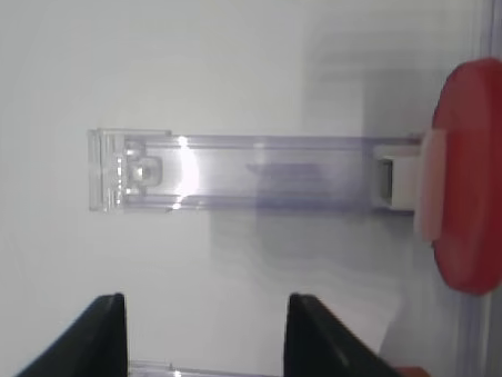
1. I'm aiming for the standing tomato slice at (x=478, y=176): left or right from here? Use a full sentence.
The side of the gripper that the standing tomato slice at (x=478, y=176) is on is the right.
2. I'm the arm. In my wrist camera, how far is the standing tomato slice at (x=478, y=176) above or below where I'm pointing? I need it in cm. Use a full sentence.
Viewed through the wrist-mounted camera, the standing tomato slice at (x=478, y=176) is displaced vertically from the gripper's boresight by 1.5 cm up.
3. How much further along its pointing direction must the tool tip go to reach the level of the standing tomato slice at (x=478, y=176)? I need it in cm. Use a full sentence.
The approach depth from the fingertips to the standing tomato slice at (x=478, y=176) is about 4.9 cm.
